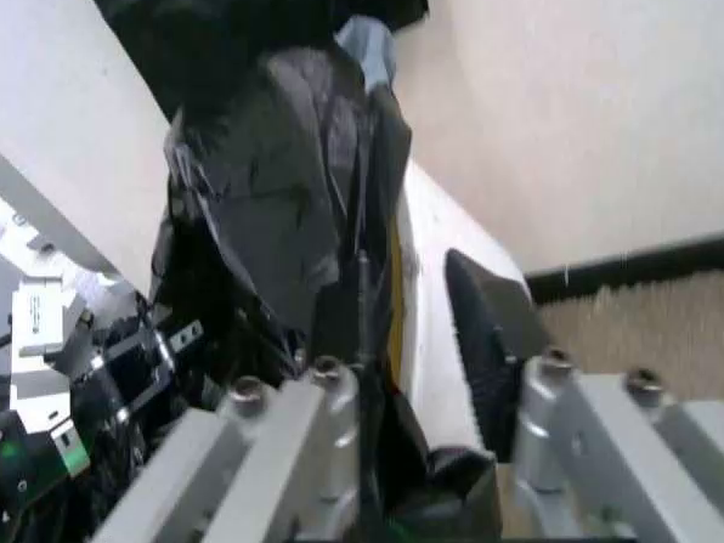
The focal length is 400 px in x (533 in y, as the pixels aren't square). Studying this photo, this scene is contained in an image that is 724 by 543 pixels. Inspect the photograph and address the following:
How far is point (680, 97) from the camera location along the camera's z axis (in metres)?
0.396

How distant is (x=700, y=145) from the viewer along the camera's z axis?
0.422m

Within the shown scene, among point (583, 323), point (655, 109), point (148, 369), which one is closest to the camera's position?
point (148, 369)

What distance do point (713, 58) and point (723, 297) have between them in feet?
0.908

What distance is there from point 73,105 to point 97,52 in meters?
0.095

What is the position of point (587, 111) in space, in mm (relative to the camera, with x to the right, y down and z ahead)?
(246, -131, 425)

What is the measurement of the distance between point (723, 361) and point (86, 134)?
893mm

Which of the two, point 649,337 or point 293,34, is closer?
point 293,34

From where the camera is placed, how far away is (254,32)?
39.7 cm

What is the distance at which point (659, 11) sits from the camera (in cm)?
35.2

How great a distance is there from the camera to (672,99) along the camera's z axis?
39.8 cm

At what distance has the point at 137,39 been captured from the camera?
411mm

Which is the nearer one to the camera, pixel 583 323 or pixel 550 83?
pixel 550 83

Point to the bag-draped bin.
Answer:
(288,188)

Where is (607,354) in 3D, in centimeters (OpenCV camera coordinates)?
(35.1, 8.8, 55.5)

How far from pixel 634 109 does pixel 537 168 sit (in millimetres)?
107

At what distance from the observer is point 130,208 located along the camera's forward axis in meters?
0.652

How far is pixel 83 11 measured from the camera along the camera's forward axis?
452mm
